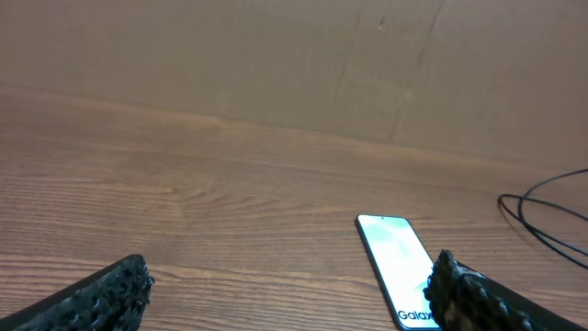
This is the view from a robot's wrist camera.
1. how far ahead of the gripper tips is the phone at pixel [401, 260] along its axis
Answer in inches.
7.3 inches forward.
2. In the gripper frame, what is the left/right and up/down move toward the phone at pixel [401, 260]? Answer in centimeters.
Move the gripper 12.1 centimeters to the right and 17.3 centimeters down.
